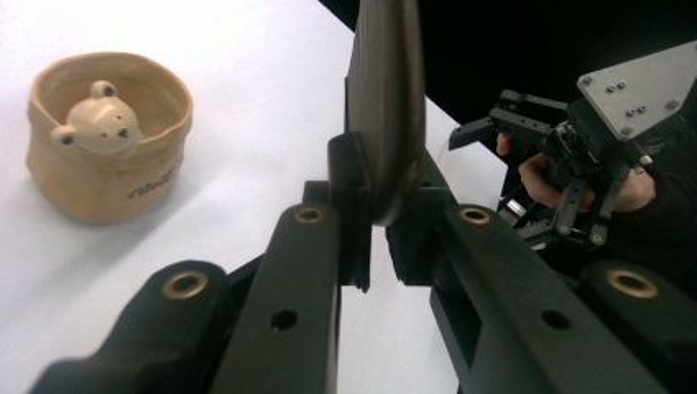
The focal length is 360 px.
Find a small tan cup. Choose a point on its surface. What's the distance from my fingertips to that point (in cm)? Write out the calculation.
Where the fingertips would meet: at (364, 181), depth ≈ 10.8 cm
Small tan cup: at (97, 184), depth ≈ 19.5 cm
Forward = object depth - fingertip depth = 19.5 - 10.8 = 8.7 cm
Right of the fingertips ≈ -14.3 cm
Down from the fingertips ≈ -0.2 cm
Straight-line distance = √(forward² + right² + down²) = √(8.7² + (-14.3)² + (-0.2)²) = 16.7 cm
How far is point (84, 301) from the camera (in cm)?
20.6
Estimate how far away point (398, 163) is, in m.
0.074
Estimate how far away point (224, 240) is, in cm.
26.8
